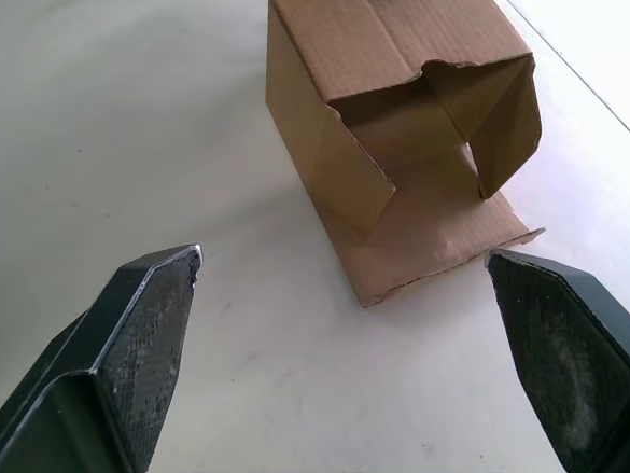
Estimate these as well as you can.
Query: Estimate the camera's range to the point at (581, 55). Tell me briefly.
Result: The depth of the point at (581, 55) is 268 millimeters.
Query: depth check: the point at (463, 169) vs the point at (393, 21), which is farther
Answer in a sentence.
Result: In this photo, of the point at (463, 169) and the point at (393, 21), the more distant one is the point at (463, 169).
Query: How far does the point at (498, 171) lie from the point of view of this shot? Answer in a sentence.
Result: In camera coordinates, the point at (498, 171) has a depth of 205 millimeters.
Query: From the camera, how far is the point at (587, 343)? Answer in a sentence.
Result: Looking through the camera, the point at (587, 343) is about 65 millimeters away.
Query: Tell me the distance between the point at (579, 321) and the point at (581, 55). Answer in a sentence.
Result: The segment joining the point at (579, 321) and the point at (581, 55) has a length of 272 millimeters.
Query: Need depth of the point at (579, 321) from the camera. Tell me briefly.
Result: The point at (579, 321) is at a depth of 67 millimeters.
